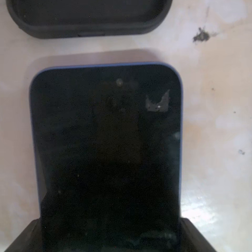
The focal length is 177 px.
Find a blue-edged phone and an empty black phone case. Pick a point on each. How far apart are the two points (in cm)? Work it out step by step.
Blue-edged phone: pixel (106, 143), depth ≈ 8.6 cm
Empty black phone case: pixel (87, 4), depth ≈ 8.1 cm
Gap in the image plane ≈ 6.1 cm
Depth gap = 8.6 - 8.1 = 0.5 cm
Total distance = √(gap in the image plane² + depth gap²) = √(6.1² + 0.5²) = 6.1 cm
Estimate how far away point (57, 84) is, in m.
0.082
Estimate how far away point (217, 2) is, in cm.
8.4
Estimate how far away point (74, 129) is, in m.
0.085
